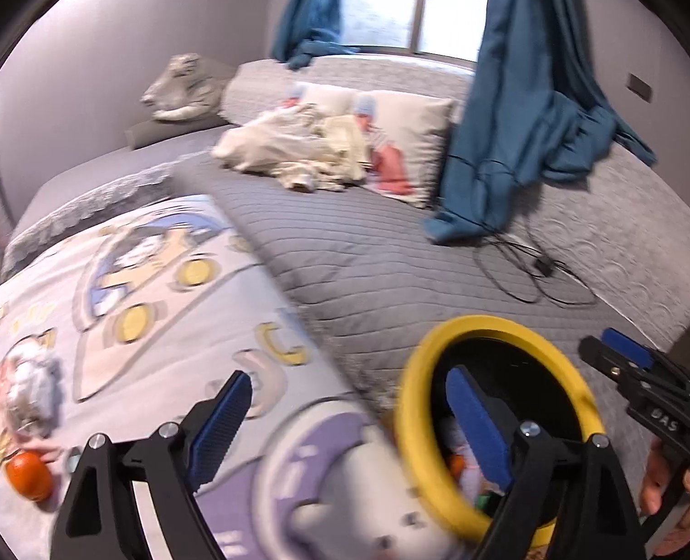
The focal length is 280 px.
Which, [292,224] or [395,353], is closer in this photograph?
[395,353]

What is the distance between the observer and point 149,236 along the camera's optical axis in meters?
0.32

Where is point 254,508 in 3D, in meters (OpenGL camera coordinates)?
(-0.056, -0.137, -0.120)

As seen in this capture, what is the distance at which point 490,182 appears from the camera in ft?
2.34

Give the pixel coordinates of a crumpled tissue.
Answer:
[30, 389]

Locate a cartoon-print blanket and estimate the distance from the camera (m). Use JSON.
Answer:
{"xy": [135, 316], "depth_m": 0.218}

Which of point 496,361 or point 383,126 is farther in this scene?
point 383,126

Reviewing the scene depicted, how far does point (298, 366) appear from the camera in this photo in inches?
8.60

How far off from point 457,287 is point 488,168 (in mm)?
455

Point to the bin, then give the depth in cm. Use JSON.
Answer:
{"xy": [412, 398], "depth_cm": 20.5}

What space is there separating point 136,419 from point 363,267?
44.4 cm

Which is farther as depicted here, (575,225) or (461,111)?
(461,111)

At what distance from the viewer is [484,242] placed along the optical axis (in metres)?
0.69

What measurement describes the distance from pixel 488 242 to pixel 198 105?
1.91m

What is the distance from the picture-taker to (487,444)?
0.226 feet

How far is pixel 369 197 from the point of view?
0.80 metres

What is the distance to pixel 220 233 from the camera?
1.150 ft

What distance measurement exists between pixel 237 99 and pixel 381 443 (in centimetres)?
200.6

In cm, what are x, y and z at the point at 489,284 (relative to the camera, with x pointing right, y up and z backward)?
(30.7, -0.6, -54.1)

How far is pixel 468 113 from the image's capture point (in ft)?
2.21
